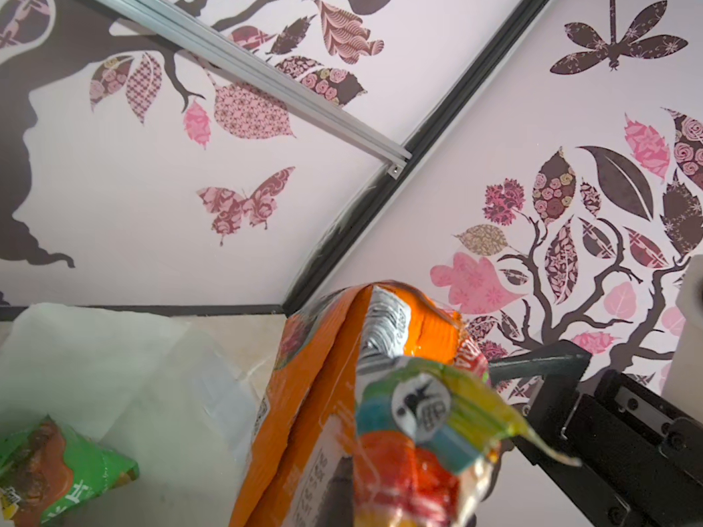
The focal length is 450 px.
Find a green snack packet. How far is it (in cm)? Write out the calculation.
Position in the image: (54, 469)
Edge pixels: (37, 426), (78, 504)
Apparent size = √((78 - 37)² + (504 - 426)²) = 88 px
Actual size ≈ 6.8 cm
Distance = focal length · actual size / apparent size = 450 · 6.8 / 88 = 34.8 cm
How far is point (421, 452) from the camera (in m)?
0.07
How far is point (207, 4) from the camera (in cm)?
52.4
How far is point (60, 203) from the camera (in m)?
0.58
